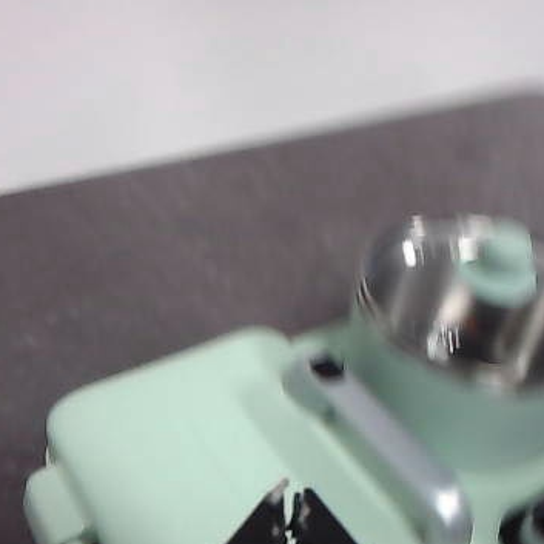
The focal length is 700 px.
- Which way, and how far, should the hand shift sideways to be centered on the lid?
- 4.6 inches to the right
- How far must I push the gripper forward so the fingertips line up with the lid?
- ~11.8 inches
